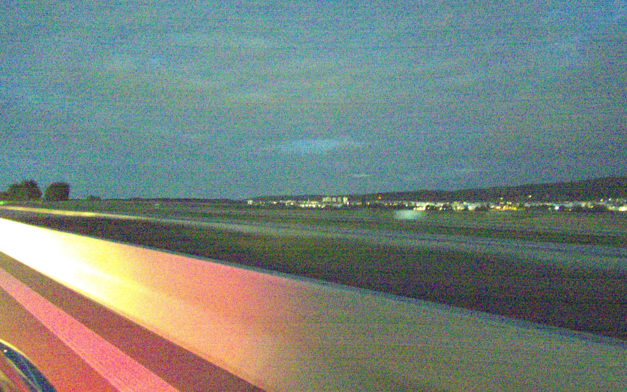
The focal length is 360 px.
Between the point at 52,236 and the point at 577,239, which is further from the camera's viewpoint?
the point at 577,239

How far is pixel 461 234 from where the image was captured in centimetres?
2065

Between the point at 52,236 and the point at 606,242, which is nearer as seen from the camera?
the point at 52,236

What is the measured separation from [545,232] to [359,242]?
33.8 feet

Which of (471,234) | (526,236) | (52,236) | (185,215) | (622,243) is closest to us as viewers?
(52,236)

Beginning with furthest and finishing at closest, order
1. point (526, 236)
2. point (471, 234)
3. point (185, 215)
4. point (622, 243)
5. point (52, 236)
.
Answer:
1. point (185, 215)
2. point (471, 234)
3. point (526, 236)
4. point (622, 243)
5. point (52, 236)

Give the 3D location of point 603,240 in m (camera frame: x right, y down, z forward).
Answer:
(13.31, 1.97, 16.58)

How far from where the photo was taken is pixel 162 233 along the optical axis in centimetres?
817

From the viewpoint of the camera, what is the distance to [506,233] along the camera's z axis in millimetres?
19258

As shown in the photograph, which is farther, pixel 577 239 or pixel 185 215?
pixel 185 215

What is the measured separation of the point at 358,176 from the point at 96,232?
22.6 metres

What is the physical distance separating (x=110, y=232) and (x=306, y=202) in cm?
590

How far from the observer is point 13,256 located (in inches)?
348

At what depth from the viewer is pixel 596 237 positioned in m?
16.9

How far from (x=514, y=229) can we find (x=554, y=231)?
5.75 feet

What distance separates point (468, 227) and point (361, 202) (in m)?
9.64

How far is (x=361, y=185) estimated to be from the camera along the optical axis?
28715mm

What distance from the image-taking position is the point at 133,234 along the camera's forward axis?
7687 mm

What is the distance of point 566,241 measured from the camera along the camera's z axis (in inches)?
683

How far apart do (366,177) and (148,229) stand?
20.9 metres

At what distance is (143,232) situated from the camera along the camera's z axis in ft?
28.5

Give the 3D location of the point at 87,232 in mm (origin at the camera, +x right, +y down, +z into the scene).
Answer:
(-5067, 786, 8064)

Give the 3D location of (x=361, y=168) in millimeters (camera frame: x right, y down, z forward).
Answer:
(3871, -2181, 28757)
